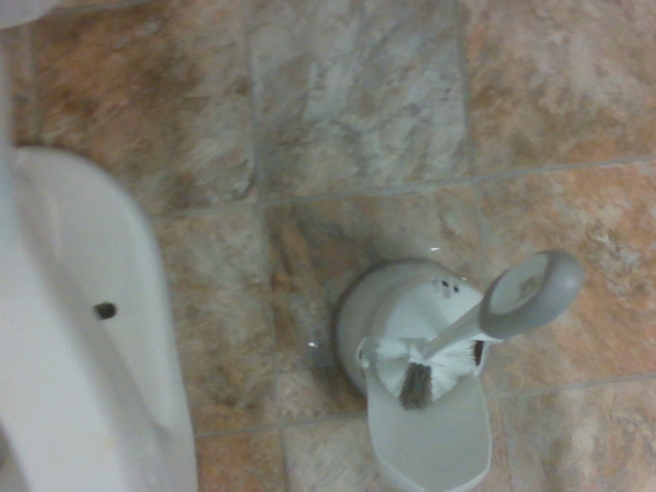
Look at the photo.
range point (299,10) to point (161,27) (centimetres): 13.4
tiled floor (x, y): (355,90)
